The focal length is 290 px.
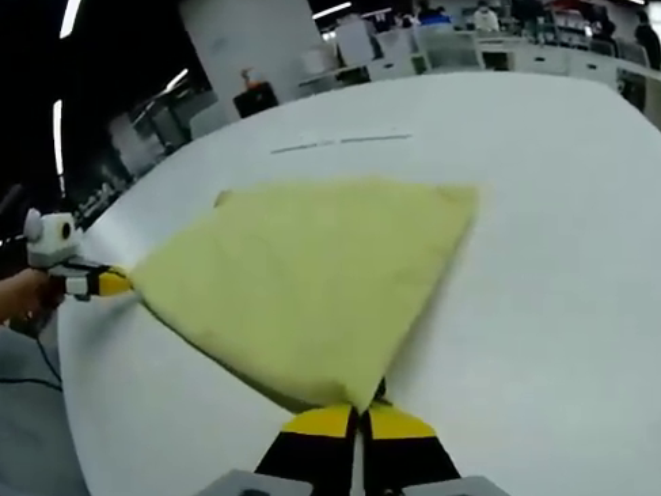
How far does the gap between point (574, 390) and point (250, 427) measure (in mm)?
180

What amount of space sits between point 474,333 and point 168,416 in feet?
0.718

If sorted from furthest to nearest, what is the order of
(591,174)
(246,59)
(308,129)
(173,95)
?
(173,95)
(246,59)
(308,129)
(591,174)

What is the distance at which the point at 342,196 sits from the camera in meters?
0.268

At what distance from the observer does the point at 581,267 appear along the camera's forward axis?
0.139 metres

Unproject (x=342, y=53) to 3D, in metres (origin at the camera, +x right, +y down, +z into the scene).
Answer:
(0.069, -1.700, 2.104)

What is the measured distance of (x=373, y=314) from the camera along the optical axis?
153mm

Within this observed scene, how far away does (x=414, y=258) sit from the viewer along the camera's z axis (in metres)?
0.175

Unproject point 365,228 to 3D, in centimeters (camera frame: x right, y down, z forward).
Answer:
(2.6, -1.4, 21.5)

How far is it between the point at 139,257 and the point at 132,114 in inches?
213.67

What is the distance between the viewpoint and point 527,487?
6.9 centimetres

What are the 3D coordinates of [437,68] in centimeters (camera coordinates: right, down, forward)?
(78.0, -139.9, 179.6)

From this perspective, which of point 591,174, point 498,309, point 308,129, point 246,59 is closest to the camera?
point 498,309

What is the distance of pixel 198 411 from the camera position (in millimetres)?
161

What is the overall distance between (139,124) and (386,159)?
565.6 centimetres

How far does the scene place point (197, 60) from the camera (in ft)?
8.836

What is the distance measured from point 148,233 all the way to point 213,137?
928 millimetres

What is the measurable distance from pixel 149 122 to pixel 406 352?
19.095 ft

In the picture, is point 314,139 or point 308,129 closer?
point 314,139

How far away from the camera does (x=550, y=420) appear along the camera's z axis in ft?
0.286

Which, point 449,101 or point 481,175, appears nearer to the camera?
point 481,175

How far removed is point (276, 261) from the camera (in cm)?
22.5

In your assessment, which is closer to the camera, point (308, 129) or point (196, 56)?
point (308, 129)
